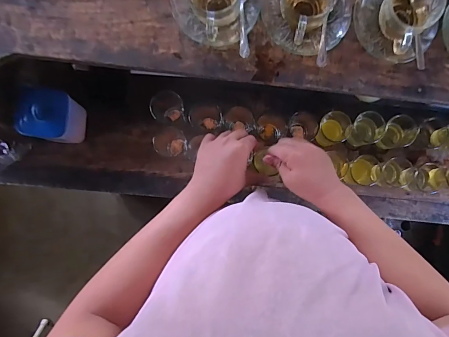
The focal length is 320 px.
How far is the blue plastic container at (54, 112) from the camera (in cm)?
59.8
